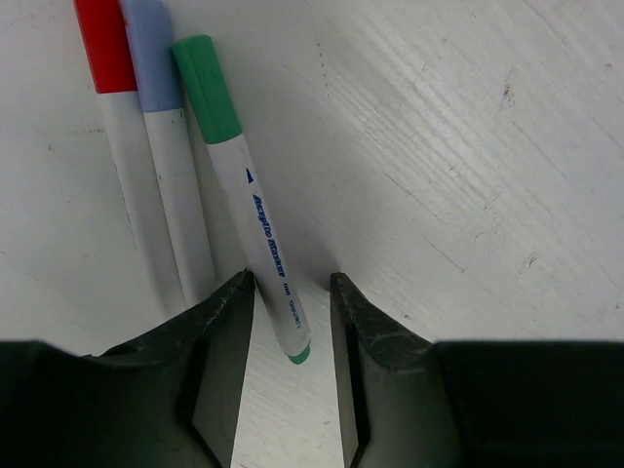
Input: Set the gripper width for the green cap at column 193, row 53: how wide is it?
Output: 0.5 inches.
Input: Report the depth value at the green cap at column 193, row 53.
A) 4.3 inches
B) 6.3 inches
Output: A
